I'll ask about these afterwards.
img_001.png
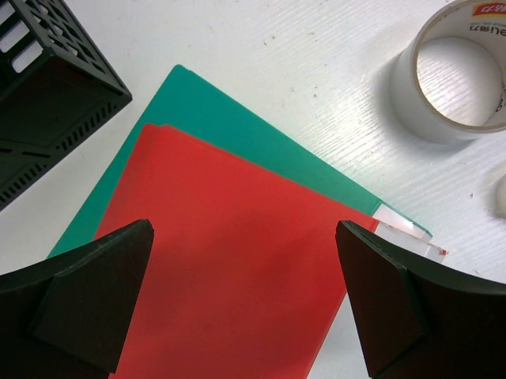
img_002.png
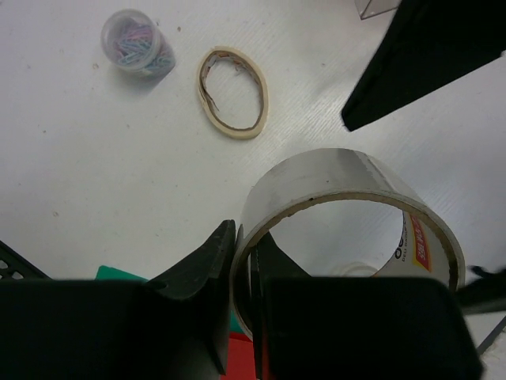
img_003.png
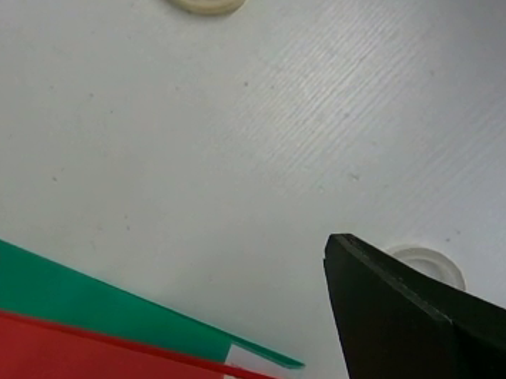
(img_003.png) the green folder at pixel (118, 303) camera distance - 0.35m.
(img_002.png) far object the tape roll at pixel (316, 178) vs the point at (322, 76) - The point at (322, 76).
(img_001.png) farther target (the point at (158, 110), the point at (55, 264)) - The point at (158, 110).
